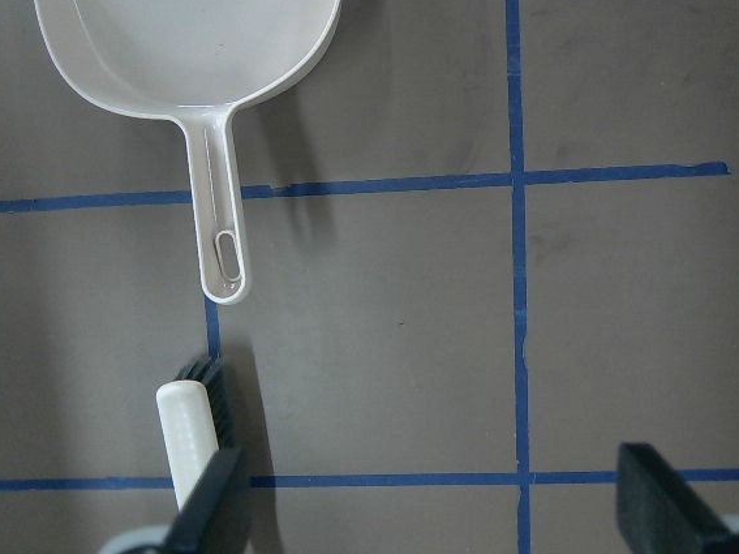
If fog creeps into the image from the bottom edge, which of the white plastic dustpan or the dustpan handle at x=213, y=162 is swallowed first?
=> the dustpan handle
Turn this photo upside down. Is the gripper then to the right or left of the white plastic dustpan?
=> left
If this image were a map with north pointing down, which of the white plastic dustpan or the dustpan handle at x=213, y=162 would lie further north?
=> the dustpan handle
